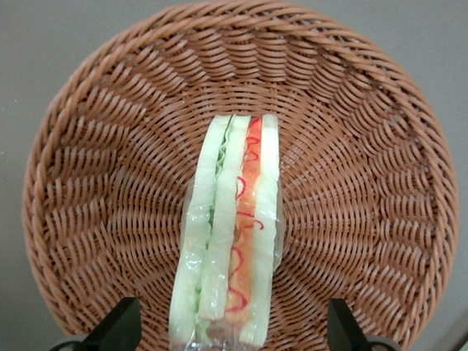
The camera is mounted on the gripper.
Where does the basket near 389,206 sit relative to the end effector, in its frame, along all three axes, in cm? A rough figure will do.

right by 11 cm, up by 3 cm, forward by 9 cm

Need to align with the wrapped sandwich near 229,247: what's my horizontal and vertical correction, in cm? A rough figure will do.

left by 0 cm, up by 3 cm

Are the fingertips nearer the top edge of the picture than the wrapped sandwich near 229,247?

no

